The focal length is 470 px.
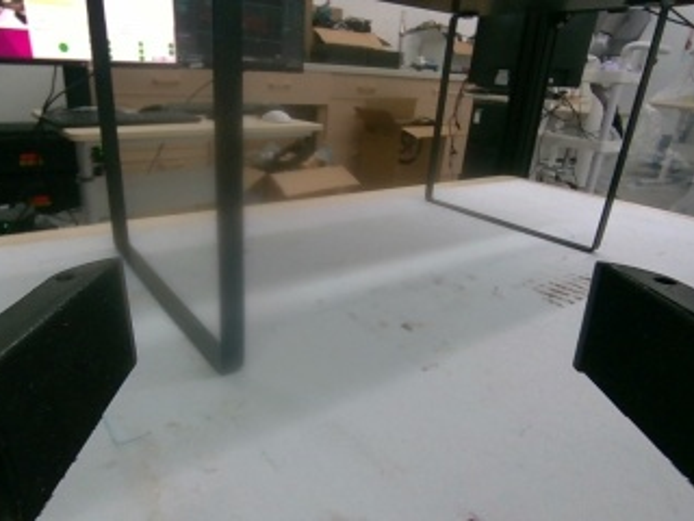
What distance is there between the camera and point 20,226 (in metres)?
1.32

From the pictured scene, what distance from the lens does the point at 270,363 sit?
234 millimetres

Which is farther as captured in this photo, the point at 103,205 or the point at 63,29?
the point at 103,205

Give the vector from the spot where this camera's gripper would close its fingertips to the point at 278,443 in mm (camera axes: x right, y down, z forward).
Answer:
(-27, 65, 71)

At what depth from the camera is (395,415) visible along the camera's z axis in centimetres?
20.9

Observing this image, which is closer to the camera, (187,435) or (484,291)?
(187,435)

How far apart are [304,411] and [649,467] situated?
5.50 inches

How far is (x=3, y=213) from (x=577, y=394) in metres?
1.63

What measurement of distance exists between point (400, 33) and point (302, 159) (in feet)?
3.42

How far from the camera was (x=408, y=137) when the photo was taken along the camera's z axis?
2.75m

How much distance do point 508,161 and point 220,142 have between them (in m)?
1.49

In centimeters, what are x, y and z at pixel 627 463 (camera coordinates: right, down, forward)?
(11.2, 8.2, 19.8)

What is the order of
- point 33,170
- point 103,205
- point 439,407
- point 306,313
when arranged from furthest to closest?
point 33,170 → point 103,205 → point 306,313 → point 439,407

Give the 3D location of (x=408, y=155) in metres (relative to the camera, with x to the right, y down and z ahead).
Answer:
(0.362, -0.629, 2.861)

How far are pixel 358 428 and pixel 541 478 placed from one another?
7.1 cm

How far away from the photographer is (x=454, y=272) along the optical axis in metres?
0.37

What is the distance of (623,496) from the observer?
182 millimetres

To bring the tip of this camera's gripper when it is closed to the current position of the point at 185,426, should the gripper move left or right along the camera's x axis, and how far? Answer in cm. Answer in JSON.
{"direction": "left", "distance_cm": 6.6}

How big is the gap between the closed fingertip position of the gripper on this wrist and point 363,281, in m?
0.23

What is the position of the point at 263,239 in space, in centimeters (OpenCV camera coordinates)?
(-7.3, -1.8, 40.2)

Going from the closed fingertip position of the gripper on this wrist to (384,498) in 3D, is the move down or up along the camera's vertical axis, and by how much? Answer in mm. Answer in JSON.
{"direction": "down", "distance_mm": 77}

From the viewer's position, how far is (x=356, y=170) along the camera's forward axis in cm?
305.3

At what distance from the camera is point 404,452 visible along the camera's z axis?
0.19 m

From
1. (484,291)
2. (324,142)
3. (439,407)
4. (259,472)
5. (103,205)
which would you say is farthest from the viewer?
(324,142)

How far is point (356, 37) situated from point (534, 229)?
2451 millimetres

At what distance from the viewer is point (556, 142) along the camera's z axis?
271.1cm

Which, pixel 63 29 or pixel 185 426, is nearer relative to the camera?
pixel 185 426
